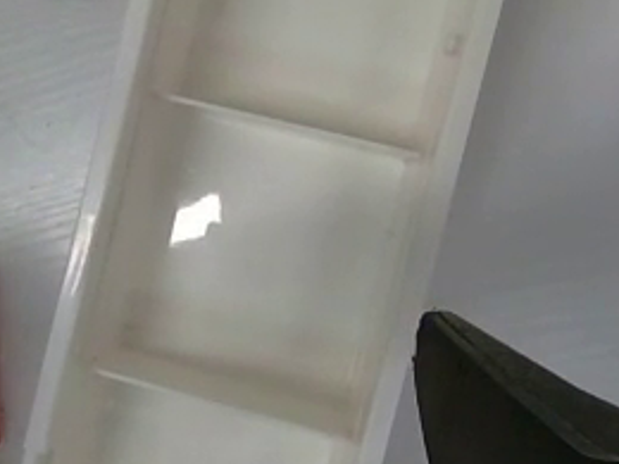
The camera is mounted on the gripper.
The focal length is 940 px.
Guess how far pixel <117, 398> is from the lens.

32.2 cm

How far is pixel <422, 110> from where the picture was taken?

30.9 cm

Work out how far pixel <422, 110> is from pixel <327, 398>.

10.0 cm

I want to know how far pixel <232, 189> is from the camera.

31.5 cm

